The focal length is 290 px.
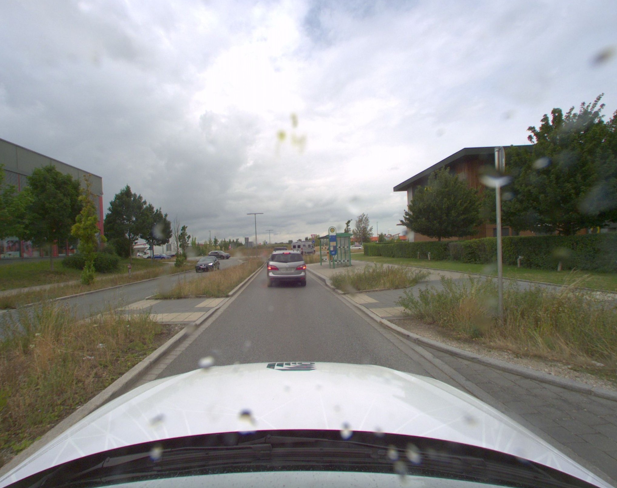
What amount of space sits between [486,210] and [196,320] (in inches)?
514

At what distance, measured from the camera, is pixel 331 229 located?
21.1 metres

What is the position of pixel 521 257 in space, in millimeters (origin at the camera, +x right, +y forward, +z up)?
(9320, 13782, -600)

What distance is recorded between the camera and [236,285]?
12.4m

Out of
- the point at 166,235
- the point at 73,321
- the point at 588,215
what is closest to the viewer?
the point at 73,321

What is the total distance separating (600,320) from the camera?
4.30 metres

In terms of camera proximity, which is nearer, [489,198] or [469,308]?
[469,308]

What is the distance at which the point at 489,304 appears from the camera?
553 centimetres

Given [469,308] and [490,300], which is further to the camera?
[490,300]

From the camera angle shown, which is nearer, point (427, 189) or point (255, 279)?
point (255, 279)

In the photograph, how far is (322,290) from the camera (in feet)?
37.5

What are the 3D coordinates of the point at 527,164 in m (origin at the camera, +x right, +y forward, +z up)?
(8.61, 12.46, 3.08)

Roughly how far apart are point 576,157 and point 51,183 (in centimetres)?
2997

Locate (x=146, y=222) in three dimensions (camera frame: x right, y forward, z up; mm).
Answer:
(-19186, 33296, 2449)

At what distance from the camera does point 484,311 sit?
5556mm

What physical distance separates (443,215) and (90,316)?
20.9 m

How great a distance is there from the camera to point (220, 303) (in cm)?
869

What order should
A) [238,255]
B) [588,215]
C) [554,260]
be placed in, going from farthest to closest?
[238,255] > [554,260] > [588,215]

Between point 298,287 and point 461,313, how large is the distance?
7.65 m

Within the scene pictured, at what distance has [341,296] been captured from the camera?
977cm

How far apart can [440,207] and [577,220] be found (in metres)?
10.4

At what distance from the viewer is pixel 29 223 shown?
1923 centimetres

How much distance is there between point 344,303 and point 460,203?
51.5 feet
